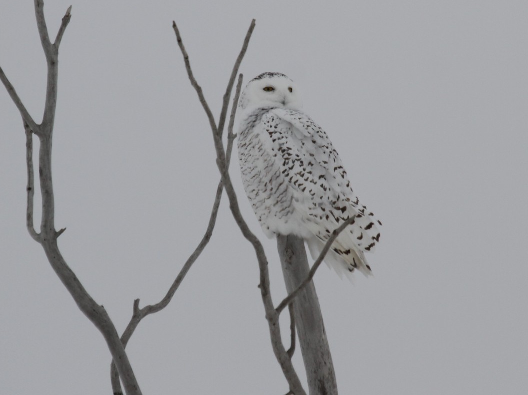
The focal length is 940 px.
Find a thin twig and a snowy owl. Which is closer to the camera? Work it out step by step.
Thin twig: at (30, 184), depth ≈ 197.6 cm
Snowy owl: at (299, 176), depth ≈ 241.8 cm
Compare the depths: 197.6 < 241.8
Closer to the camera: thin twig
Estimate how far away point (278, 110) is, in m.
2.536
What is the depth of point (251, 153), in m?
2.503
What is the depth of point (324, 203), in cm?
239.7
